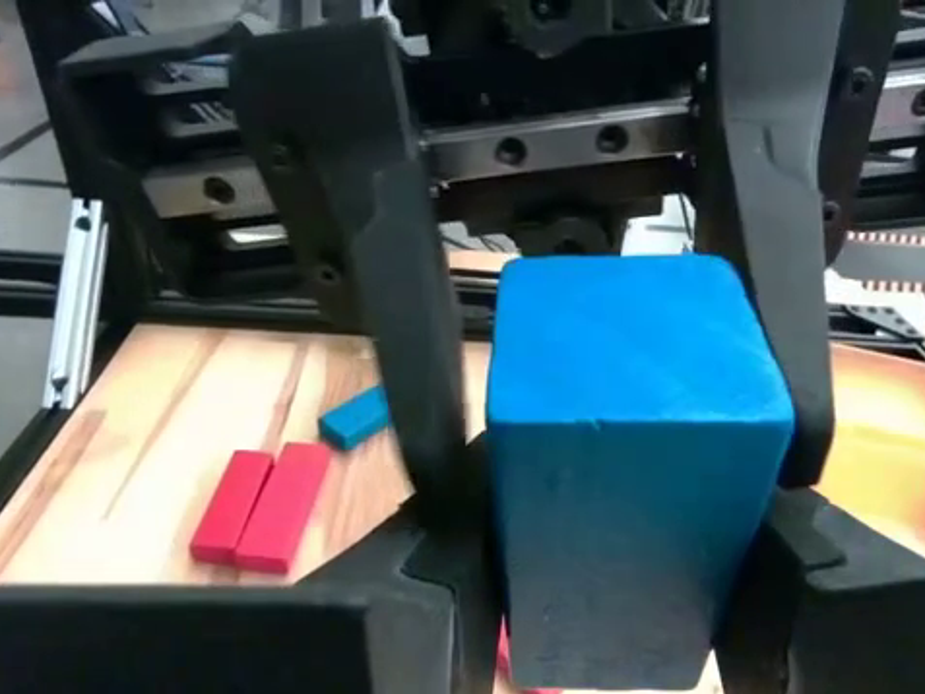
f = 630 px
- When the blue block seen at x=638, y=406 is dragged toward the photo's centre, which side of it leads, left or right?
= left
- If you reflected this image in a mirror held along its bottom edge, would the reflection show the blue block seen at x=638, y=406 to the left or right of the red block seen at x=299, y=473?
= right
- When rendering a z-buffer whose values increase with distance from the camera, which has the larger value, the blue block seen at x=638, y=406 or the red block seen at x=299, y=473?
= the red block
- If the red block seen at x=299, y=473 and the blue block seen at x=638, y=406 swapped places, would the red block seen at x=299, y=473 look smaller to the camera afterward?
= no
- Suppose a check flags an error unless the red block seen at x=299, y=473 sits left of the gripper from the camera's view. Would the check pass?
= yes
